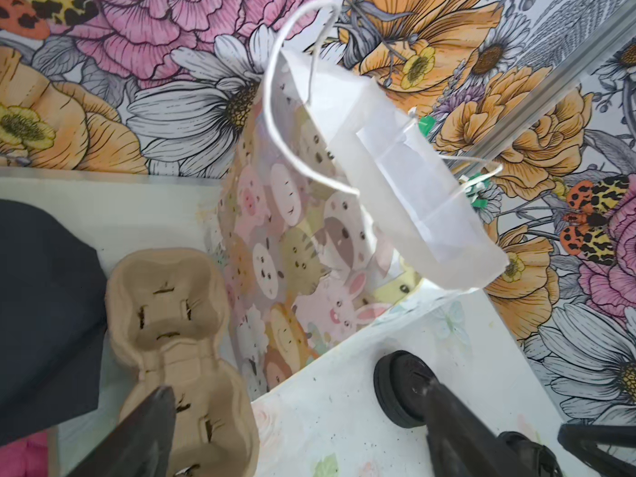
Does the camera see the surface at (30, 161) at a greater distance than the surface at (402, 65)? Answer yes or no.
No
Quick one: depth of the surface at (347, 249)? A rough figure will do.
20 cm
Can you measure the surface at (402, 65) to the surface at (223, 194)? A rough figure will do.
34 cm
